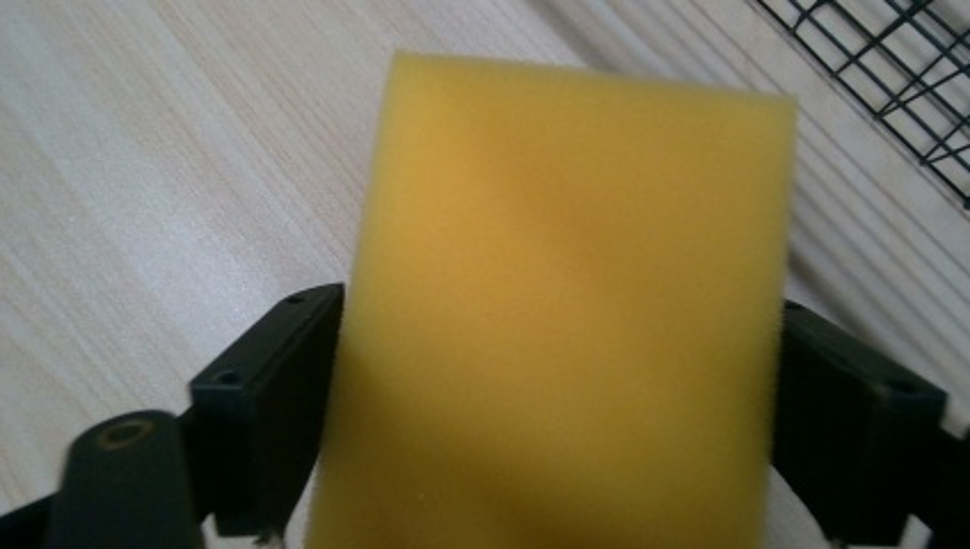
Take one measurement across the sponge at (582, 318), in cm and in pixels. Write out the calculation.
Real size ~ 6.4 cm
Opposite edges: (349, 300), (776, 334)
Size in the image = sqrt((776 - 349)**2 + (334 - 300)**2) = 428 px
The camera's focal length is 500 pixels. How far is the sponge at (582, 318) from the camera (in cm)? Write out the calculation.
Depth = focal length * real size / size in the image = 500 * 6.4 / 428 = 7.5 cm
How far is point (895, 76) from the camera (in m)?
0.110
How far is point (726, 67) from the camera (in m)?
0.113
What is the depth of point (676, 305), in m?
0.071
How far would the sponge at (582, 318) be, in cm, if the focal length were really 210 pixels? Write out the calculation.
Depth = focal length * real size / size in the image = 210 * 6.4 / 428 = 3.1 cm
